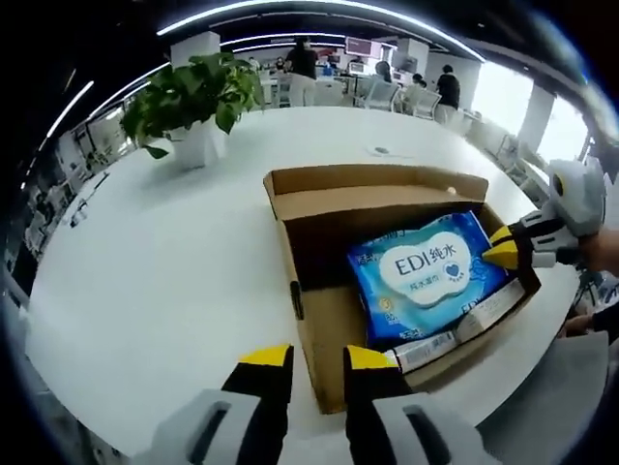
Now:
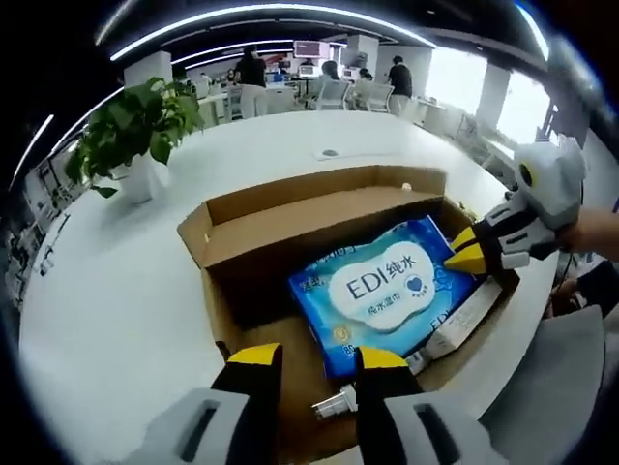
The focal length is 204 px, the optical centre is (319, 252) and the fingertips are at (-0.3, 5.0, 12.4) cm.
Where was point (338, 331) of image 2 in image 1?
[383, 301]
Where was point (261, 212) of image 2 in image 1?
[322, 190]
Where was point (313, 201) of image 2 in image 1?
[370, 188]
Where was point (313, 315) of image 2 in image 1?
[365, 283]
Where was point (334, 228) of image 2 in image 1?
[389, 209]
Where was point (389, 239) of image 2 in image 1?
[435, 228]
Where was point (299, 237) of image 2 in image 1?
[360, 213]
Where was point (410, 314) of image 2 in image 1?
[446, 295]
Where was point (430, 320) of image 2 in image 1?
[462, 304]
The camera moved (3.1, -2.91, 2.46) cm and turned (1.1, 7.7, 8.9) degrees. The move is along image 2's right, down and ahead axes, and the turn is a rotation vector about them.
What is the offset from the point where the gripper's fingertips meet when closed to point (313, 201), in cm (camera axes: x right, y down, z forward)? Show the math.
Same point in image 1: (370, 188)
Lens distortion: too large to triangulate
Estimated depth ~ 29.2 cm
Right of the camera ~ -0.8 cm
Down from the camera ~ -7.6 cm
From the fingertips = (right, down, depth) - fingertips = (-0.8, -7.6, 29.2) - (-0.3, 5.0, 12.4) = (-0.5, -12.6, 16.8) cm
If I closed now, would that point be between the fingertips? no
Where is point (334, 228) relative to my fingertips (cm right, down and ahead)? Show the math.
Same point in image 1: (389, 209)
Lens distortion: too large to triangulate
Estimated depth ~ 18.3 cm
Right of the camera = (x - centre x) * depth / focal length = (334 - 319) * 18.3 / 204 = 1.3 cm
Down from the camera = (y - centre y) * depth / focal length = (228 - 252) * 18.3 / 204 = -2.2 cm
From the fingertips = (right, down, depth) - fingertips = (1.3, -2.2, 18.3) - (-0.3, 5.0, 12.4) = (1.6, -7.2, 5.9) cm
If I closed now, would that point be between the fingertips? no
